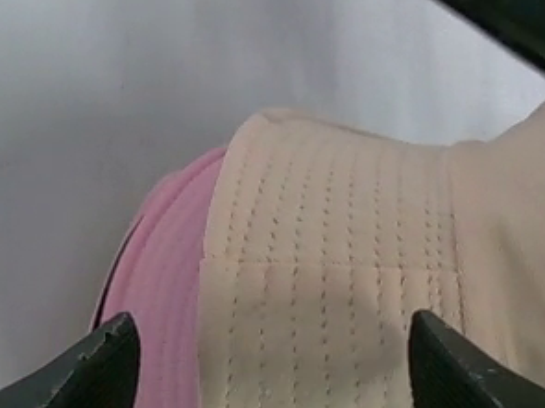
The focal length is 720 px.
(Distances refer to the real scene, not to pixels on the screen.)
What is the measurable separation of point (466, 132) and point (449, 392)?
1.373ft

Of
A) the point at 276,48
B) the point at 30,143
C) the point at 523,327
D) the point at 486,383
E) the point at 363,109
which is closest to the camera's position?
the point at 486,383

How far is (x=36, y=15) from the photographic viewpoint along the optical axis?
272mm

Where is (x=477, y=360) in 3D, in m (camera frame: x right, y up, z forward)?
(0.033, -0.025, 0.112)

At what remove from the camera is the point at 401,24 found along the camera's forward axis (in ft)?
1.51

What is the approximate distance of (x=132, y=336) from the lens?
5.62 inches

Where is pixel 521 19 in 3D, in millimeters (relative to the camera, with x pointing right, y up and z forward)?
(78, 58, 226)

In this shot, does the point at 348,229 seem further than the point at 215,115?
No

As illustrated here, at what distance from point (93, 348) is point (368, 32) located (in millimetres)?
347

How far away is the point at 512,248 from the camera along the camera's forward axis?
0.17 metres

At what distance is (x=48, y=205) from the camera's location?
0.878ft

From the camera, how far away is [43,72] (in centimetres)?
27.2

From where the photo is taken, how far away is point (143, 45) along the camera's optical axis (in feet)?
1.01

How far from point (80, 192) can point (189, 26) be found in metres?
0.10

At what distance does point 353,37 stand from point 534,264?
0.28m

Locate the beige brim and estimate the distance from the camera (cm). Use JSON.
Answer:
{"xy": [311, 403], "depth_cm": 16.2}

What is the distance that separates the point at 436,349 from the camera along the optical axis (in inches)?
4.88

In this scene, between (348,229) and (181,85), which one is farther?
(181,85)
